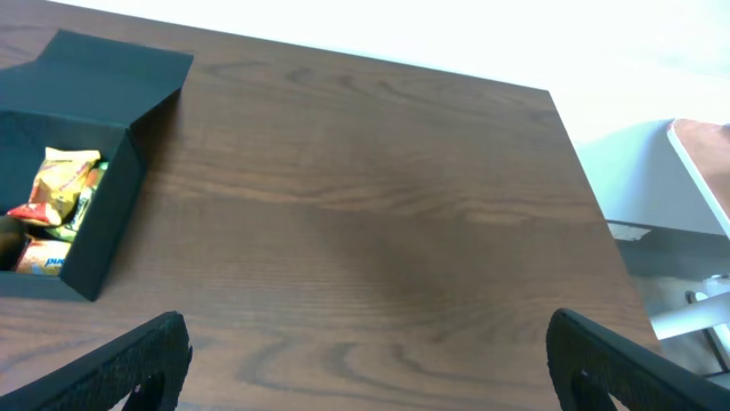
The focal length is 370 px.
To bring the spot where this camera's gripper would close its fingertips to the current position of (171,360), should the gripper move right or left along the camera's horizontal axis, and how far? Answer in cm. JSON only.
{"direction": "left", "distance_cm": 4.7}

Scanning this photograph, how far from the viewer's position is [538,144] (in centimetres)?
69.9

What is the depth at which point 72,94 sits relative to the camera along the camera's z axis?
518mm

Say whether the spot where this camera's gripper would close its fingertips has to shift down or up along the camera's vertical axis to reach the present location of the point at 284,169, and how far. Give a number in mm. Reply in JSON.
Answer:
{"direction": "up", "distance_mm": 84}

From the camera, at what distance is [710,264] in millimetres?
1669

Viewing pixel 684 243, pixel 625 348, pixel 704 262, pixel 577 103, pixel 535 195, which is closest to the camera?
pixel 625 348

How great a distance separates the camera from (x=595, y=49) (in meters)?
0.72

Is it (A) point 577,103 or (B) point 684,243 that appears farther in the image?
(B) point 684,243

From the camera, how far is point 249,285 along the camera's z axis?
0.44m

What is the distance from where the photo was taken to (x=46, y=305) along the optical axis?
0.38 metres

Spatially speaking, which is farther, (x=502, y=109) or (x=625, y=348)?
(x=502, y=109)

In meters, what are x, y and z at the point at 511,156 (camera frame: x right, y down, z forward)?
(0.270, -0.084, 0.664)

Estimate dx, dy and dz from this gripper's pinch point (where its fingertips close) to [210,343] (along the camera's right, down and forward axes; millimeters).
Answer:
(-164, 116, 305)

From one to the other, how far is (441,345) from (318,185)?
27.0cm

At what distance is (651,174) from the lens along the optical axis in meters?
1.05

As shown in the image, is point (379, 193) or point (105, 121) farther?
point (379, 193)

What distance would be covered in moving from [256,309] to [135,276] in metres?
0.14

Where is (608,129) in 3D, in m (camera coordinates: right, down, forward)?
(0.606, -0.182, 0.901)

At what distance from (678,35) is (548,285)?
1.871ft

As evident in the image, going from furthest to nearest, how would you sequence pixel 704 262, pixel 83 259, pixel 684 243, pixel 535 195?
pixel 704 262, pixel 684 243, pixel 535 195, pixel 83 259

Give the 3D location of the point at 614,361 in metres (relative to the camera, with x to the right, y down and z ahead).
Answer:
(0.047, 0.029, 0.068)

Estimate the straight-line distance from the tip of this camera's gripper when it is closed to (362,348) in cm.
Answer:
36.4

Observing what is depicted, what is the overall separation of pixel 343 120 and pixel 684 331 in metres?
1.00

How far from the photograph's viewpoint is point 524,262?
550 millimetres

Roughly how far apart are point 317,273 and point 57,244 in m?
0.28

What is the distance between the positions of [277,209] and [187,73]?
28.6 cm

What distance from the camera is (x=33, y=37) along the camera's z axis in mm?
557
